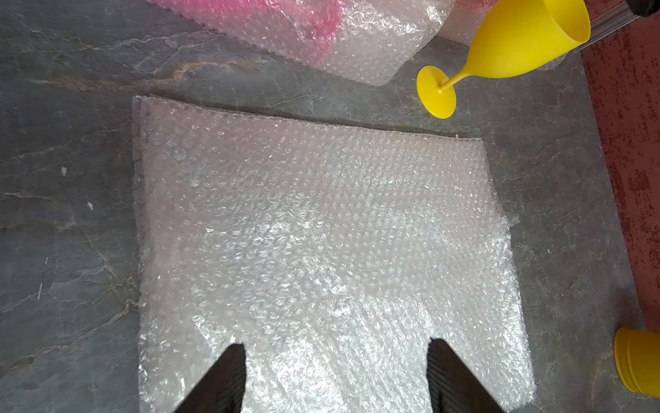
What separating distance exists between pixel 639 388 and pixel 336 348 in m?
0.56

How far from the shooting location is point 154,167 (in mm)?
221

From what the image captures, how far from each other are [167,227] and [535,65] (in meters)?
0.37

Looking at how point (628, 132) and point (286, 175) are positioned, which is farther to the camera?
point (628, 132)

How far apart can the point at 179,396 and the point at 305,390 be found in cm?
9.3

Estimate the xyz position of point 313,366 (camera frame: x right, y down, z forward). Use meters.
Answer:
(-0.013, 0.121, 0.250)

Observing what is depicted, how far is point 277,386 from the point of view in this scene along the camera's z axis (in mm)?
239

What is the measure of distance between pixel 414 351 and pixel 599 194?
1.822 feet

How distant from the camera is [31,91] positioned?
0.712 ft

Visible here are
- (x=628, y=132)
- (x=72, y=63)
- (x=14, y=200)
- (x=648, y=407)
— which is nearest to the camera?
(x=14, y=200)

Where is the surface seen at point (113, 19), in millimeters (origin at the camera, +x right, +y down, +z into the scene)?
(-183, -148, 246)

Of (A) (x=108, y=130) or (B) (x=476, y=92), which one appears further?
(B) (x=476, y=92)

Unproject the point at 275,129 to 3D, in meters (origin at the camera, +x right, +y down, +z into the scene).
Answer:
(-0.052, -0.071, 0.286)

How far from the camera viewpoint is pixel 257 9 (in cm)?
24.1

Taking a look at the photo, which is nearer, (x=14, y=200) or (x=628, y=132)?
(x=14, y=200)

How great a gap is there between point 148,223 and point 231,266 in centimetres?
6.8

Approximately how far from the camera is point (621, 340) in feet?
1.63

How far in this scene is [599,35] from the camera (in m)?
0.65

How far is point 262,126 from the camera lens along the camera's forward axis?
28.2 centimetres

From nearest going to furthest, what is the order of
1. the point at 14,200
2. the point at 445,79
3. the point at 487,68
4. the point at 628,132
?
the point at 14,200, the point at 487,68, the point at 445,79, the point at 628,132

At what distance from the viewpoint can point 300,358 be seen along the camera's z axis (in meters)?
0.25

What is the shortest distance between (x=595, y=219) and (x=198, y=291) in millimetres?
683

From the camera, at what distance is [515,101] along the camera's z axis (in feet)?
1.64
